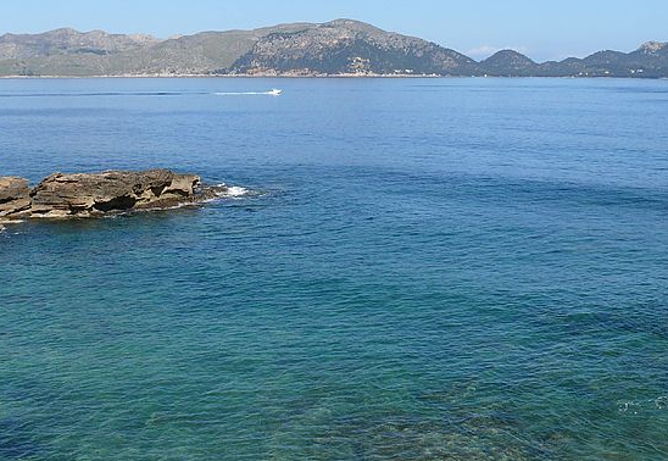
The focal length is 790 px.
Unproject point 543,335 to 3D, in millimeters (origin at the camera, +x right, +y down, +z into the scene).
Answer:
(12913, 6503, 48536)

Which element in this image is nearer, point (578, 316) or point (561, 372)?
point (561, 372)

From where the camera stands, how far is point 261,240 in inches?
2906

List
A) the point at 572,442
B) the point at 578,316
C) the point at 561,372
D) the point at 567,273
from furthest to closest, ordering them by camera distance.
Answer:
the point at 567,273
the point at 578,316
the point at 561,372
the point at 572,442

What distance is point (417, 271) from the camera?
62971 millimetres

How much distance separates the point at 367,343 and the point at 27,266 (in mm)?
33244

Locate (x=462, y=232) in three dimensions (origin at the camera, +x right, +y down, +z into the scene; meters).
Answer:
(12.55, 0.17, 76.51)

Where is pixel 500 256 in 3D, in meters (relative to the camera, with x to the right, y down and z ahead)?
(14.25, 2.24, 67.16)

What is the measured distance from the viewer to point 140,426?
1476 inches

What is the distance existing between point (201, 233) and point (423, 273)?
83.2ft

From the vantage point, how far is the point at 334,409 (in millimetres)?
39095

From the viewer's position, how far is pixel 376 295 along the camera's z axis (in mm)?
56787

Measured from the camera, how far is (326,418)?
3805cm

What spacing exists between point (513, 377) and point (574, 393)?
341 centimetres

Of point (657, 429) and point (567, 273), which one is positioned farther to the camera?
point (567, 273)

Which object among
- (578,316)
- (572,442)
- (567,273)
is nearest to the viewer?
(572,442)

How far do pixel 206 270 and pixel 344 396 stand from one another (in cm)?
2671

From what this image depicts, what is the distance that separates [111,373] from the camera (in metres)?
43.6

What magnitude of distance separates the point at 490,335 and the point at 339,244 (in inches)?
1018

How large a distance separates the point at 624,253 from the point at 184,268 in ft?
124

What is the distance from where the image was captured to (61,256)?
6919cm

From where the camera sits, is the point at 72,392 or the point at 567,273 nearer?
the point at 72,392

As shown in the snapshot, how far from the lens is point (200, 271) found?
64024 mm
